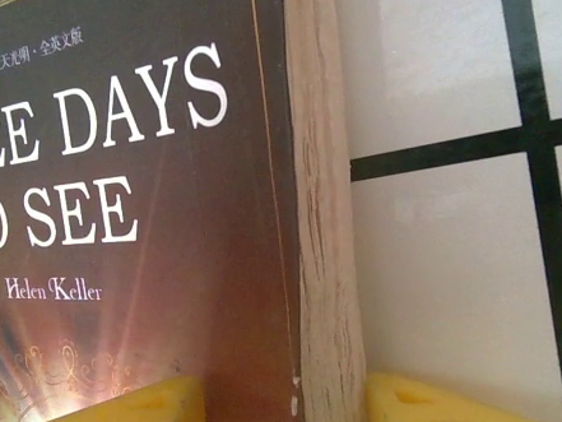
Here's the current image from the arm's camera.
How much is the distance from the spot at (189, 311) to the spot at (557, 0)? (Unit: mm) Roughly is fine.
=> 77 mm.
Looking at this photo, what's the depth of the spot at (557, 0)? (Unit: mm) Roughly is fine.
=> 75 mm.
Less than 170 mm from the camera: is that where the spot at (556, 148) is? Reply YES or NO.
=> YES.
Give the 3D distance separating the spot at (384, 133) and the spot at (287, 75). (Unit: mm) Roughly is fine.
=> 22 mm.
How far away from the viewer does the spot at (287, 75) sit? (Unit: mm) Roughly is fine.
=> 75 mm.
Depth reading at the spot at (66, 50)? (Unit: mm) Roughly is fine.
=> 97 mm.
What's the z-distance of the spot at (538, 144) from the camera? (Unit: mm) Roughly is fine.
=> 78 mm.
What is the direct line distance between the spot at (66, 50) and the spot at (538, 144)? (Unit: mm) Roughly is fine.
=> 87 mm.
